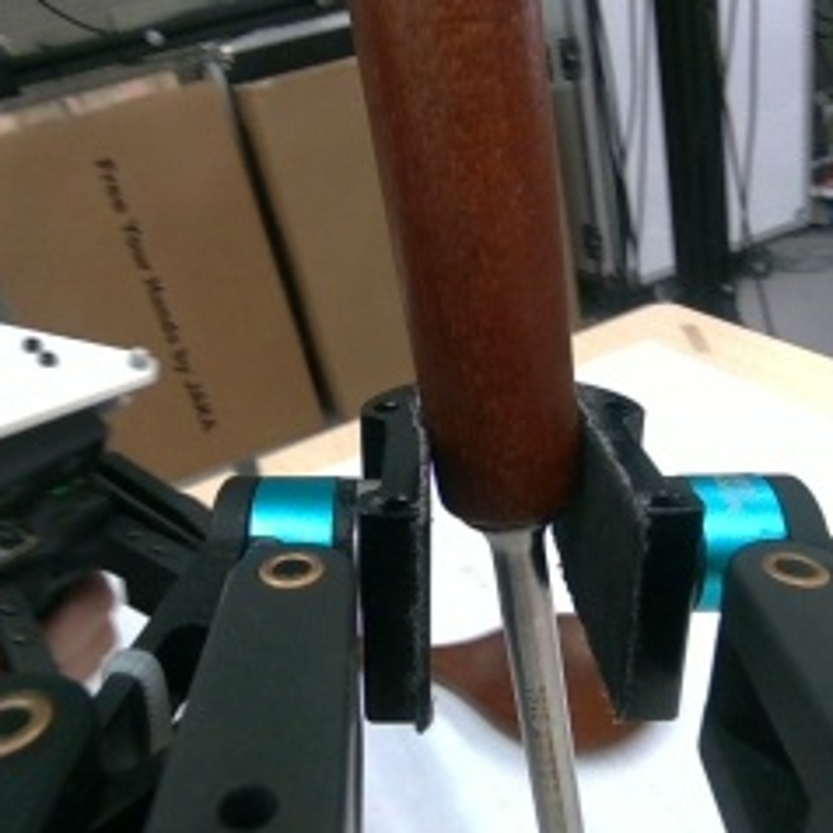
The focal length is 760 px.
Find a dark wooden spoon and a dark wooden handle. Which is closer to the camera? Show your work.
Dark wooden spoon: pixel (470, 663), depth: about 36.7 cm
Dark wooden handle: pixel (449, 50), depth: about 7.8 cm
Depths: 7.8 < 36.7
Closer: dark wooden handle
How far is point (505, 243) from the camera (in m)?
0.085
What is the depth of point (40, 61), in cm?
101.0
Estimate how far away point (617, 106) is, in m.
1.476
